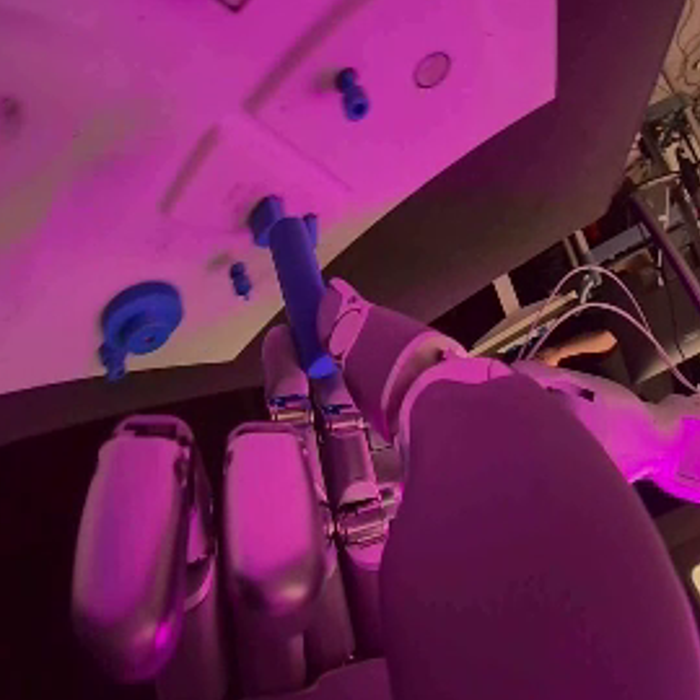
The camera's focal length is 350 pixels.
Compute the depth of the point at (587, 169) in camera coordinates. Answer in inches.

15 in.

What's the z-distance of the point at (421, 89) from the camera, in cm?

19 cm.

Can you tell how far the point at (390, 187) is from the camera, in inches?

11 in.

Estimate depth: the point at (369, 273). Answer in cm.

41 cm.

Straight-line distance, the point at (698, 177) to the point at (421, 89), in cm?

67 cm.

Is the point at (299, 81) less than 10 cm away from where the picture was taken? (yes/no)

No.

